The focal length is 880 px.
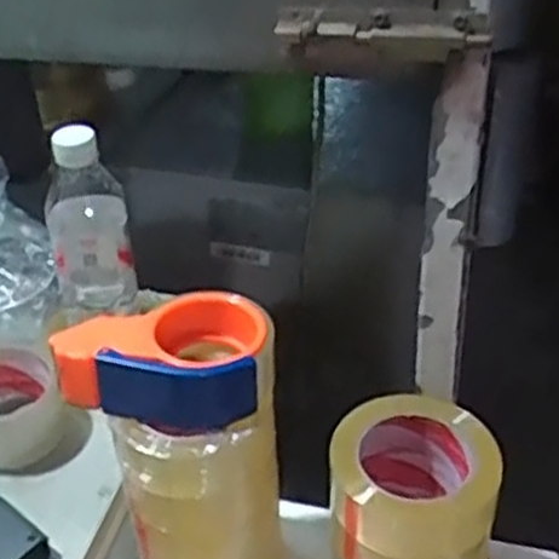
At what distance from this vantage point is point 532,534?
133.4 centimetres

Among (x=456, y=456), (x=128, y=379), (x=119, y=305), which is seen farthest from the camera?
(x=119, y=305)

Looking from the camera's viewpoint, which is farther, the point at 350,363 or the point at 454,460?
the point at 350,363

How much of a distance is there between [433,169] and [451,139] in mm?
40

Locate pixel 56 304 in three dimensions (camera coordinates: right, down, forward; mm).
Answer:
(-201, 22, 777)

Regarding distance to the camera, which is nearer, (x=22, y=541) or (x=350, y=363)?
(x=22, y=541)

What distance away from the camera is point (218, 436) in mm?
568

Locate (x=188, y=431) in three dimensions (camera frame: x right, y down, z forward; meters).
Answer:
(-0.061, 0.101, 0.583)

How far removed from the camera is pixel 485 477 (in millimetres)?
601

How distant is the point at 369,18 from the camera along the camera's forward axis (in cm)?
64.6

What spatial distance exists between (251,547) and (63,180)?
0.315m

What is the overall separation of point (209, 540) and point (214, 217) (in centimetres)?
47.8

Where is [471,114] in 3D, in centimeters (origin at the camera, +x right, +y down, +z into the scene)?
(14.4, -12.4, 66.5)

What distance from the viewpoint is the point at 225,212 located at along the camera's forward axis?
0.998 m

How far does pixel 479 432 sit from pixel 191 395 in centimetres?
20.6

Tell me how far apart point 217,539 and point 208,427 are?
0.088 m

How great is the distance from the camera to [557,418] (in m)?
1.392

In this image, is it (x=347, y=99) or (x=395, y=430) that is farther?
(x=347, y=99)

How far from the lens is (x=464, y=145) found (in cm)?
68.3

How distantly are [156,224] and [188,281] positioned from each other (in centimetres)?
9.3

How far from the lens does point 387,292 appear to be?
3.201 feet

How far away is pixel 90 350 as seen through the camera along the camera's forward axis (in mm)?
574

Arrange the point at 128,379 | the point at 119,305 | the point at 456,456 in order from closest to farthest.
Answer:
the point at 128,379 < the point at 456,456 < the point at 119,305
